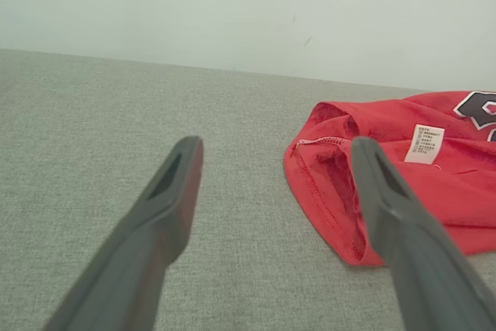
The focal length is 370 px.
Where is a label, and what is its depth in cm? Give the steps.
Position in the image: (428, 135)
Opposite edges: (419, 162), (431, 126)
Apparent size = √((431 - 419)² + (162 - 126)²) = 38 px
Actual size ≈ 2.9 cm
Distance = focal length × actual size / apparent size = 370 × 2.9 / 38 = 28.2 cm
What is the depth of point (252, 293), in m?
0.20
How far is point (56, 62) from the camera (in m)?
0.40
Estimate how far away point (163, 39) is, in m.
0.61
